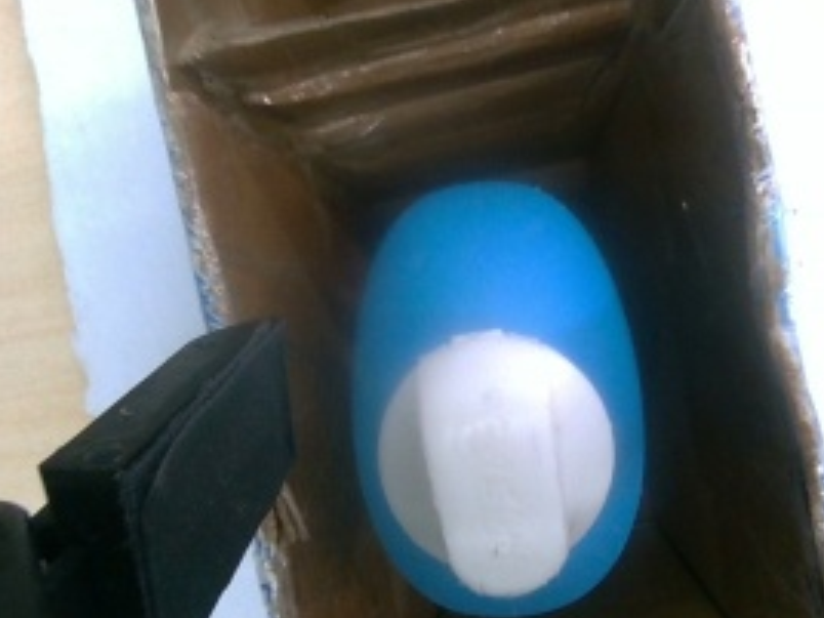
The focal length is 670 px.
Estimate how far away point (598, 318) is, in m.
0.120
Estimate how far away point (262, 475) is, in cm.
8.8
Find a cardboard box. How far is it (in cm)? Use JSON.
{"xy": [385, 66], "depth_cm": 15.4}
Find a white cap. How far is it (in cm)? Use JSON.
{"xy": [496, 425], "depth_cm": 8.8}
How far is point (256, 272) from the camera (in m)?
0.137
